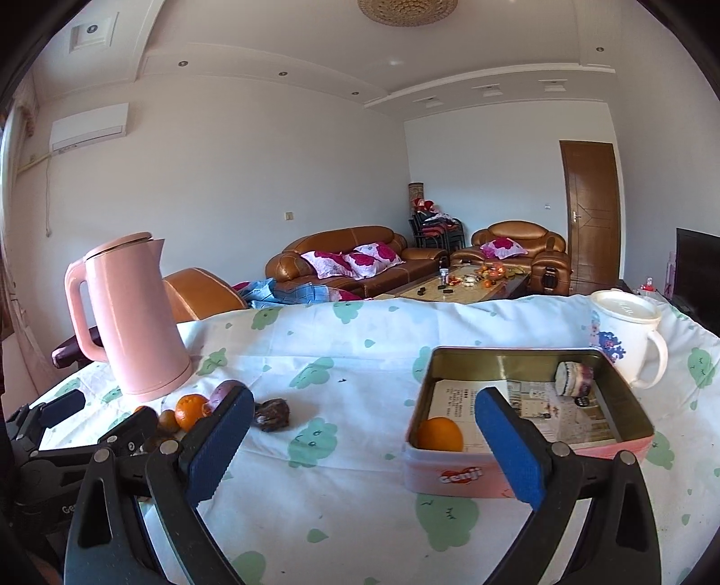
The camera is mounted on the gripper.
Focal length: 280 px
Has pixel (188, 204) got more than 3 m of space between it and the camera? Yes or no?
no
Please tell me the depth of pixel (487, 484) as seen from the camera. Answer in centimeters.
14.4 cm
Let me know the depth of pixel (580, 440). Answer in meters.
0.165 m
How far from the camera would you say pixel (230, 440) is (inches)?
3.2 in
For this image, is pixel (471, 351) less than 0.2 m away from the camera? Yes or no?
no
